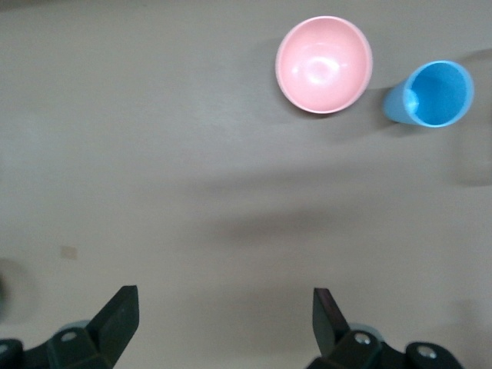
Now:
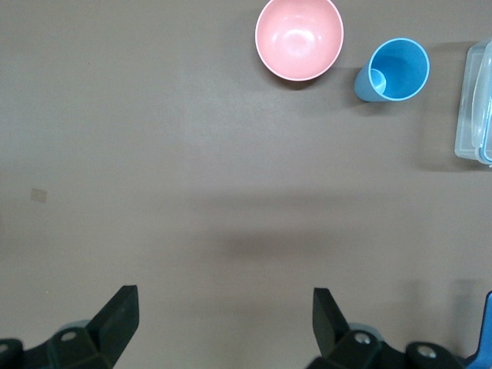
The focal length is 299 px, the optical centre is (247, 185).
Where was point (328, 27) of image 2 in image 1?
[353, 52]
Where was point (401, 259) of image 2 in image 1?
[447, 280]
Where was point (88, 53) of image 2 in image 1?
[103, 103]
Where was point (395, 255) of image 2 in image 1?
[441, 276]
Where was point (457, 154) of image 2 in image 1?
out of view
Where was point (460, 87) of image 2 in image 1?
out of view
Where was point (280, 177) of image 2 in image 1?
[313, 210]
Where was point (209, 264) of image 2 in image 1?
[249, 304]
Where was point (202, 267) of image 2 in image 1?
[242, 307]
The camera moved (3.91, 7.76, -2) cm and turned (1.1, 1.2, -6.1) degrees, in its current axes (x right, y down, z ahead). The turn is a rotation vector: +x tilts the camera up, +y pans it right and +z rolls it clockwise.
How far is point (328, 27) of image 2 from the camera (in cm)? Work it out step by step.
In image 1: (353, 52)
Lens distortion: small
Without the rotation = (353, 52) rotated by (-1.1, -1.2, 6.1) degrees = (358, 71)
Shift in y = 71 − 27 = 44 px
Pixels from centre = 71 − 185 = -114 px
Depth = (focal length × move down − pixels from centre × move ahead) ÷ shift = (299 × 7.76 − (-114) × (-2)) ÷ 44 = (2320.24 − 228) ÷ 44 = 2092.24 ÷ 44 = 47.6 cm
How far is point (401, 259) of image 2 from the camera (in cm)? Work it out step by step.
In image 1: (447, 280)
Lens distortion: small
Without the rotation = (447, 280) rotated by (-1.1, -1.2, 6.1) degrees = (428, 305)
Shift in y = 305 − 259 = 46 px
Pixels from centre = 305 − 185 = 120 px
Depth = (focal length × move down − pixels from centre × move ahead) ÷ shift = (299 × 7.76 − 120 × (-2)) ÷ 46 = (2320.24 − (-240)) ÷ 46 = 2560.24 ÷ 46 = 55.7 cm
